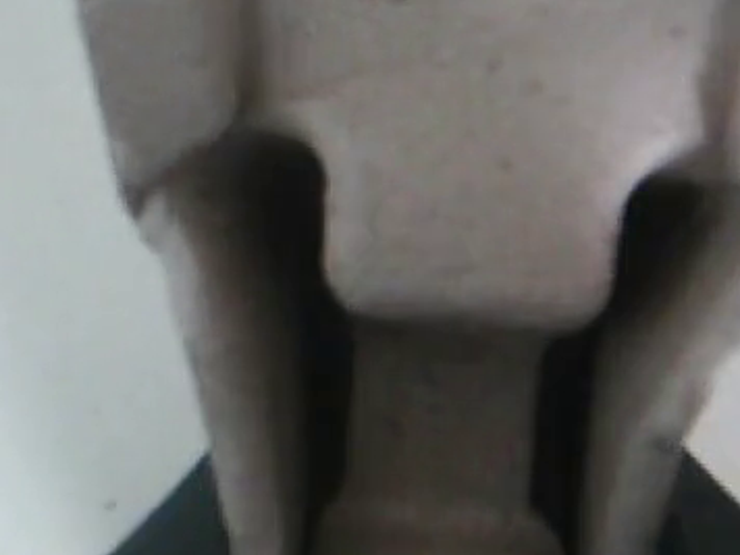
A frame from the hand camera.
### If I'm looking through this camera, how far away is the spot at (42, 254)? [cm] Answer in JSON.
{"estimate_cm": 14.2}

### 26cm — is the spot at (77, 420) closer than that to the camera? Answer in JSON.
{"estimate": true}

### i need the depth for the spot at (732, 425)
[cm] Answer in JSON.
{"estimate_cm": 13.8}

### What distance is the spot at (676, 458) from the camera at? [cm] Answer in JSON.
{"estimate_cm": 9.5}

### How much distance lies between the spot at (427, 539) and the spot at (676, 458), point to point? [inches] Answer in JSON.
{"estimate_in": 1.0}

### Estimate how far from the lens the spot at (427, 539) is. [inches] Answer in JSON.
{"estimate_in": 3.4}

